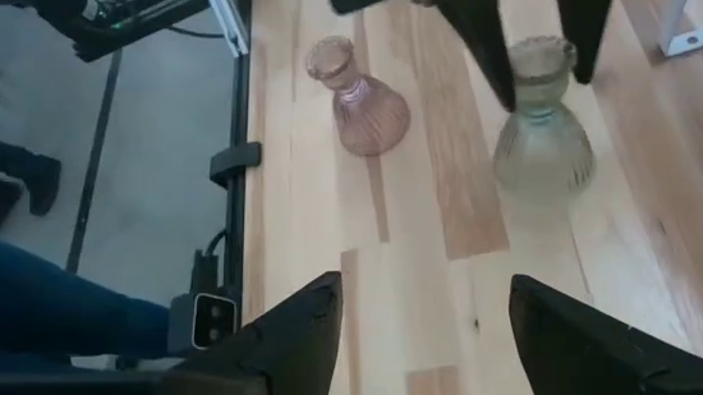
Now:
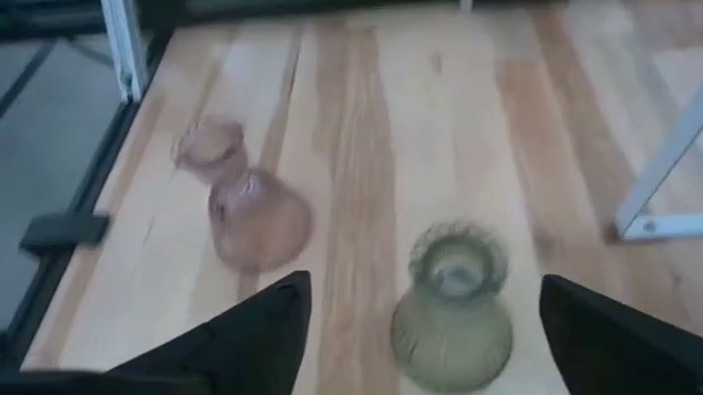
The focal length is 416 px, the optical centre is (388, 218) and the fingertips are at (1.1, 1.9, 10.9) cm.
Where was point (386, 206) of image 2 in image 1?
[463, 84]
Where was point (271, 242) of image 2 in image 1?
[382, 131]
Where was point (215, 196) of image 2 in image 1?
[337, 99]
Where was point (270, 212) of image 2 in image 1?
[378, 107]
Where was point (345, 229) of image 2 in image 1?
[435, 110]
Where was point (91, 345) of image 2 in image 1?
[281, 229]
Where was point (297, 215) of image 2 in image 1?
[397, 106]
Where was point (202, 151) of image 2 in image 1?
[326, 66]
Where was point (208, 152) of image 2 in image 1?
[330, 66]
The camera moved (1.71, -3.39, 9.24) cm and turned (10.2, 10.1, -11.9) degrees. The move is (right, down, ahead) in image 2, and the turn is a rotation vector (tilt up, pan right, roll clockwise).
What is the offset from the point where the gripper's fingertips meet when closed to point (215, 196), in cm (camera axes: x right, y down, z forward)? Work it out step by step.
Match in image 1: (337, 99)
Lens distortion: small
Corrected for the turn = (337, 99) rotated by (-10.2, -10.1, 11.9) degrees = (282, 158)
Shift in x = 282 - 215 = 67 px
Pixels from centre = 282 - 388 = -106 px
Depth = (focal length * move right - pixels from centre * move ahead) / shift = (416 * 1.71 - (-106) * 9.24) / 67 = (711.36 - (-979.44)) / 67 = 1690.8 / 67 = 25.2 cm
Right of the camera = (x - centre x) * depth / focal length = (215 - 388) * 25.2 / 416 = -10.5 cm
Down from the camera = (y - centre y) * depth / focal length = (196 - 218) * 25.2 / 416 = -1.3 cm
Offset = (right, down, depth) - fingertips = (-10.5, -1.3, 25.2) - (1.1, 1.9, 10.9) = (-11.6, -3.2, 14.3) cm
Would the fingertips close on that exact spot? no
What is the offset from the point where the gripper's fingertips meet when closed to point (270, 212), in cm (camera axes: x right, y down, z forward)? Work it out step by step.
Match in image 1: (378, 107)
Lens distortion: small
Corrected for the turn = (378, 107) rotated by (-10.2, -10.1, 11.9) degrees = (321, 175)
Shift in x = 321 - 270 = 51 px
Pixels from centre = 321 - 388 = -67 px
Depth = (focal length * move right - pixels from centre * move ahead) / shift = (416 * 1.71 - (-67) * 9.24) / 51 = (711.36 - (-619.08)) / 51 = 1330.44 / 51 = 26.1 cm
Right of the camera = (x - centre x) * depth / focal length = (270 - 388) * 26.1 / 416 = -7.4 cm
Down from the camera = (y - centre y) * depth / focal length = (212 - 218) * 26.1 / 416 = -0.4 cm
Offset = (right, down, depth) - fingertips = (-7.4, -0.4, 26.1) - (1.1, 1.9, 10.9) = (-8.5, -2.3, 15.2) cm
Would the fingertips close on that exact spot? no
